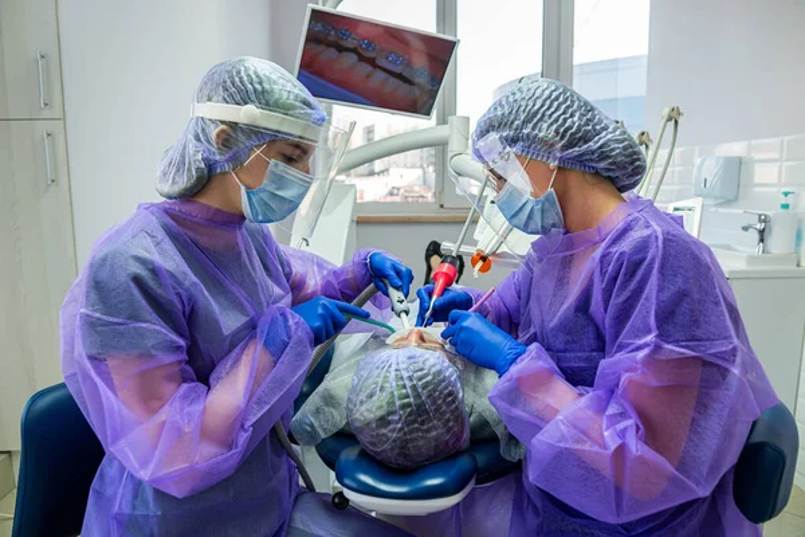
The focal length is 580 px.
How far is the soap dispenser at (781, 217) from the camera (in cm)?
218.2
